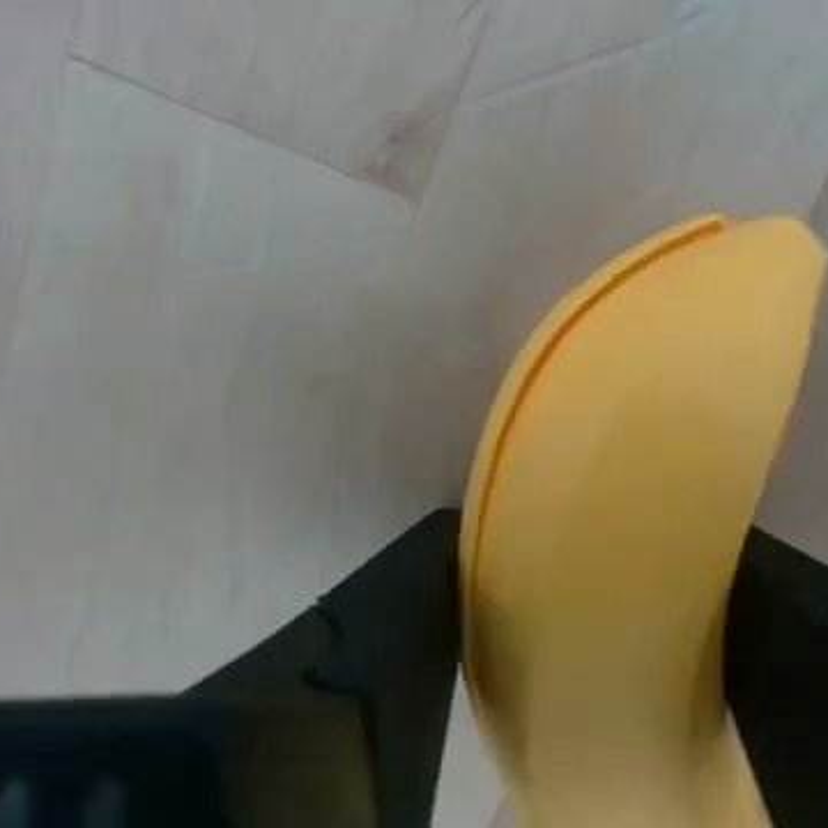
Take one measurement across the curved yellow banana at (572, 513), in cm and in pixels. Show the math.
Real size: about 2.9 cm
Edges: (464, 503), (744, 531)
Size in pixels = sqrt((744 - 464)^2 + (531 - 503)^2) = 281 px
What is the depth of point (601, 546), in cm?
7.1
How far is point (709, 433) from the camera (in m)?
0.071
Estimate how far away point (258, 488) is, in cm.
10.2
